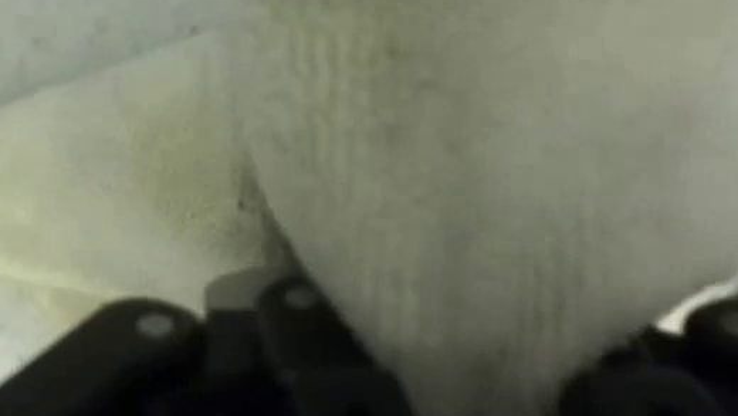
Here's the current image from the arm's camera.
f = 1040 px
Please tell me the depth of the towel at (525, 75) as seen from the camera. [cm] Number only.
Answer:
12.9
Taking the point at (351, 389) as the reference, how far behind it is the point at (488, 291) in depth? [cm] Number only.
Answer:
2.3
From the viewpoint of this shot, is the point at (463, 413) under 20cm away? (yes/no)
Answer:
yes
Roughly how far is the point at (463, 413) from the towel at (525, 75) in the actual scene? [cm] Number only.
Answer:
4.0
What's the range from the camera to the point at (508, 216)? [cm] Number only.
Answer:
12.9
